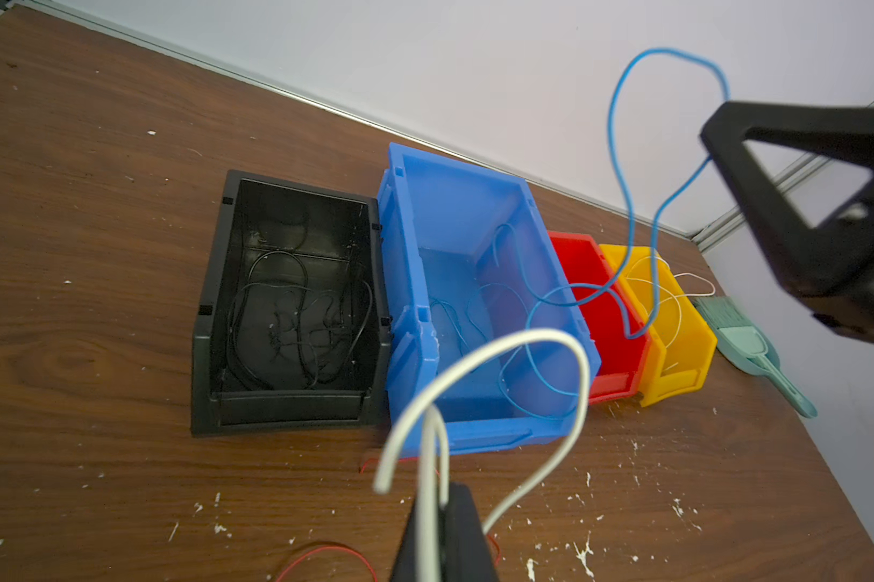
Before I go further, how long is the black bin located at (x=285, y=423) in millimetres? A rough figure will do. Don't use digits.
one hundred eighty-one millimetres
camera to the yellow bin located at (x=677, y=378) distance pls
Answer in millimetres. A rough figure will do. Don't use digits.
four hundred thirty-two millimetres
Which is farther from the spot the photo was taken from, the red bin located at (x=612, y=387) or the blue bin located at (x=481, y=433)?
the red bin
